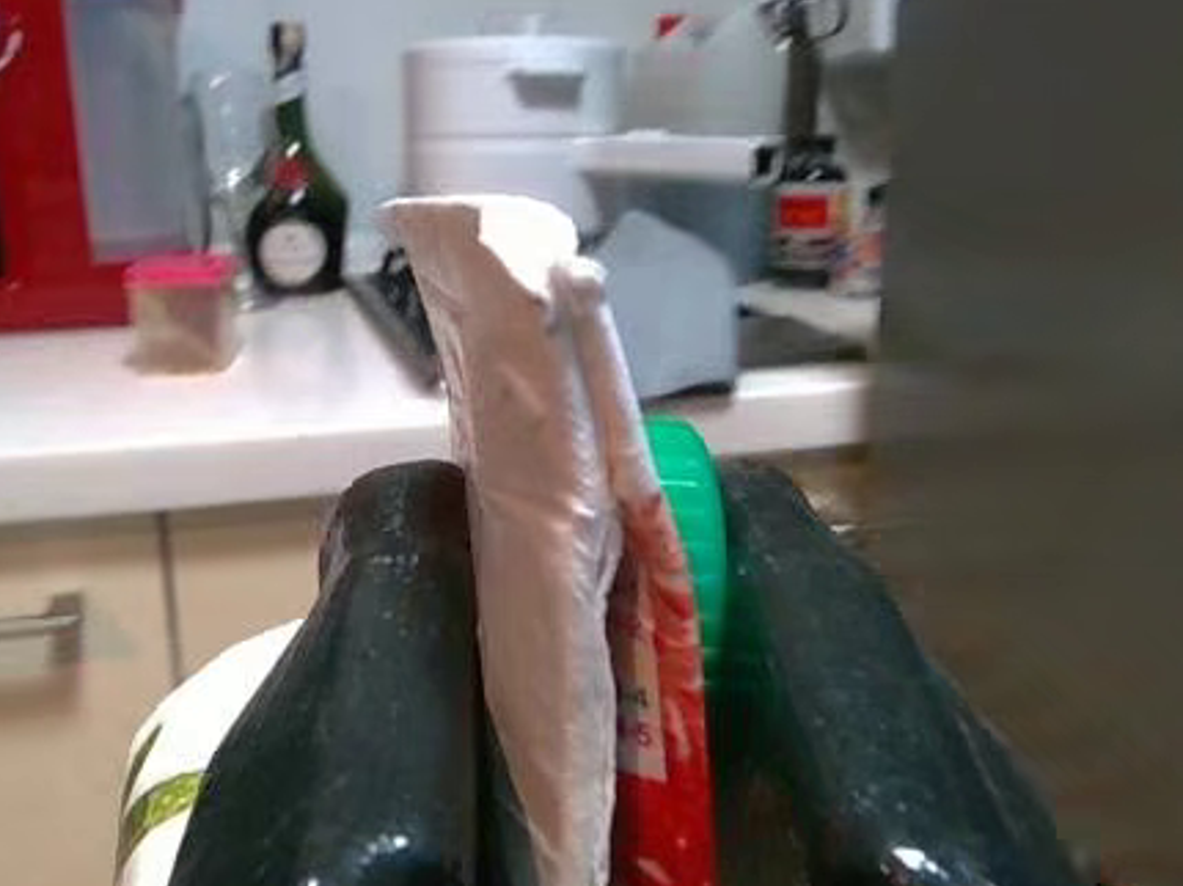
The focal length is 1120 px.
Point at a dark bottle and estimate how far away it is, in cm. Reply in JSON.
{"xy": [292, 180], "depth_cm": 98.3}
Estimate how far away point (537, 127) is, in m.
0.878
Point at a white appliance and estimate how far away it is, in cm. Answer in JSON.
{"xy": [513, 111], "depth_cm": 87.4}
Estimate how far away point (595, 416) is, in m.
0.064
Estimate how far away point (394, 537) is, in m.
0.075
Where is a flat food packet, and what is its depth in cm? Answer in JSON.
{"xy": [551, 645], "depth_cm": 6.3}
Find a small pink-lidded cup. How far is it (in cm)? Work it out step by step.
Position in the image: (180, 315)
Endpoints: (128, 315), (238, 311)
Size in pixels = sqrt((238 - 128)^2 + (315 - 311)^2) = 110 px
Actual size ≈ 6.8 cm
Distance from the camera = focal length * actual size / size in pixels = 1120 * 6.8 / 110 = 69.2 cm
